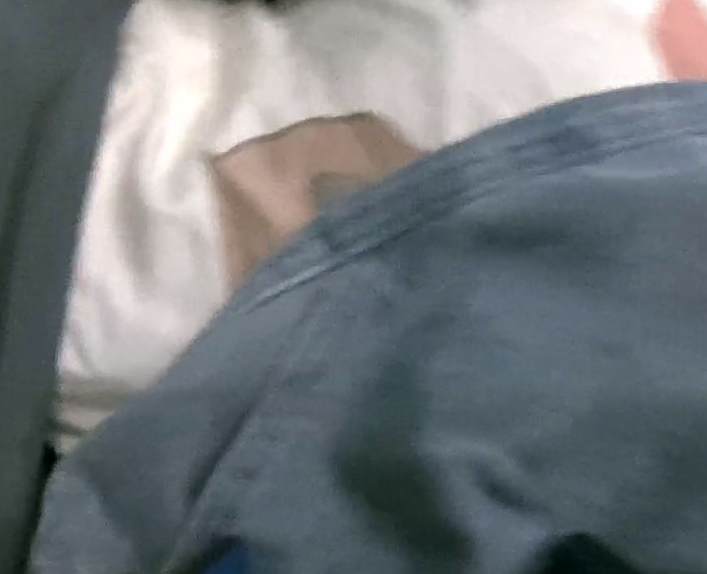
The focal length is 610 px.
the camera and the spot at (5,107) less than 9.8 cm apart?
No.
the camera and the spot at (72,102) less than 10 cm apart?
No.
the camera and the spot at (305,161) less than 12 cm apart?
No.
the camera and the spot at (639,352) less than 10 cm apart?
No.
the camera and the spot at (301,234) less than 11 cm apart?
No.
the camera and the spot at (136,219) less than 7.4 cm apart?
No.
